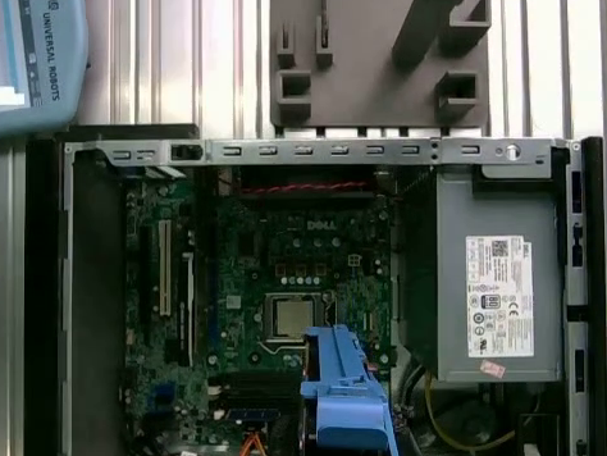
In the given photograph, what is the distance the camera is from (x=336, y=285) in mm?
463

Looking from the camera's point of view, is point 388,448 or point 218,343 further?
point 218,343

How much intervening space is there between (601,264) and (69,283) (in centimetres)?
33.0

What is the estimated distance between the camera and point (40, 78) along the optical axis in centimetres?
45.5

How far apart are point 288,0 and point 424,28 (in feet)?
0.48

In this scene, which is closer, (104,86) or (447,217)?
(447,217)

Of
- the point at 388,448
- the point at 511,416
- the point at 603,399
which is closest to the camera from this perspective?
the point at 388,448

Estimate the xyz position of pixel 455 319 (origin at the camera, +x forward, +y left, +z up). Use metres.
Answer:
(0.321, -0.097, -0.059)

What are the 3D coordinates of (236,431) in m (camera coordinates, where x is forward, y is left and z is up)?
(0.453, 0.061, -0.184)

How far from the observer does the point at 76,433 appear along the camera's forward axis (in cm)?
32.2

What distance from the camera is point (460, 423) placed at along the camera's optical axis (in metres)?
0.46

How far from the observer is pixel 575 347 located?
309 millimetres

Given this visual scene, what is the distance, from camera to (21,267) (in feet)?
1.59

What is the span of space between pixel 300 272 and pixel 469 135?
0.21 metres

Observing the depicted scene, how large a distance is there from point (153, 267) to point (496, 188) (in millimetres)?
302

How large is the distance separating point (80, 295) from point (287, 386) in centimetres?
20.5

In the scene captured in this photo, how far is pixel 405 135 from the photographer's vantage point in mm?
487

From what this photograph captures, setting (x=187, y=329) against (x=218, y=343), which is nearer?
(x=187, y=329)

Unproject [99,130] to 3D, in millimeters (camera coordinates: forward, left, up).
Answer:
(346, 138, 66)

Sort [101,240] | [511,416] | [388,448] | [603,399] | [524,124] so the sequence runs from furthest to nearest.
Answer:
[524,124] → [511,416] → [101,240] → [603,399] → [388,448]

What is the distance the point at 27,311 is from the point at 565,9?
53.2cm

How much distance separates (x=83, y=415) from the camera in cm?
34.4

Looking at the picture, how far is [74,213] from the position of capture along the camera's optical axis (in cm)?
32.4
